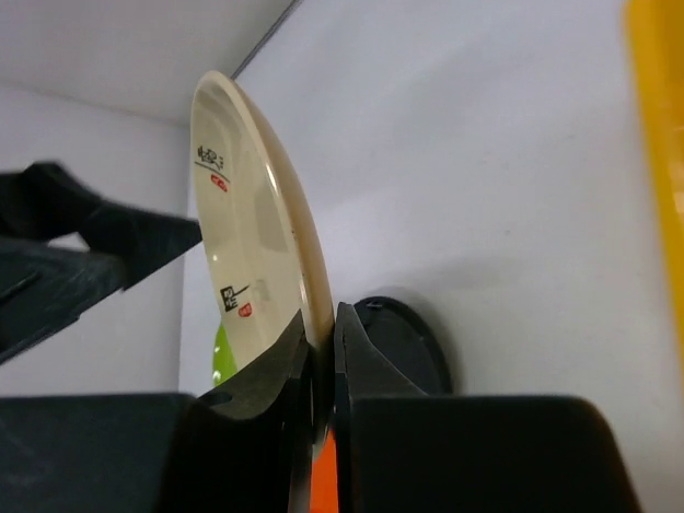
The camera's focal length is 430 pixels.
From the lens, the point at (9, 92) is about 0.788 m away.
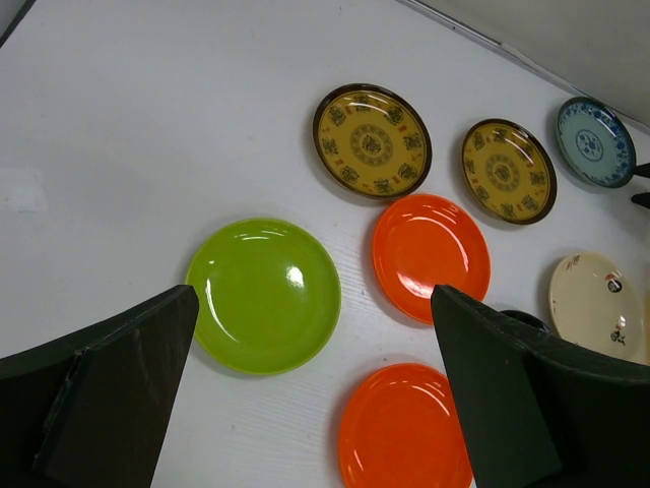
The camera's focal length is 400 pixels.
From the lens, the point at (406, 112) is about 0.492 m away.
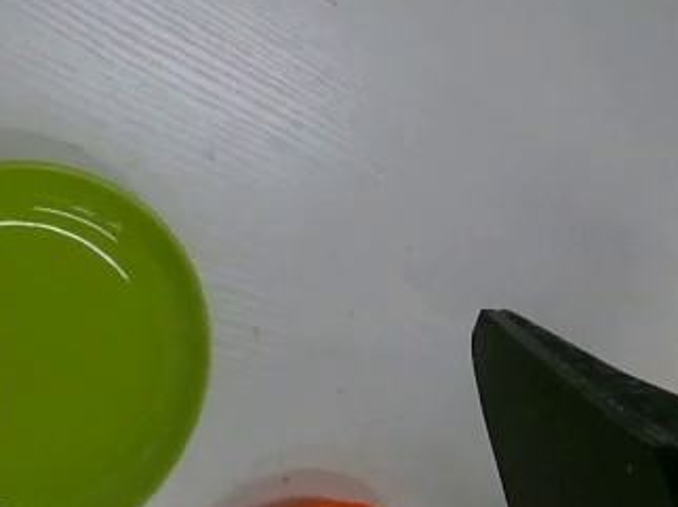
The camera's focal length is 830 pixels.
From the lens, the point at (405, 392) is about 0.412 m away.
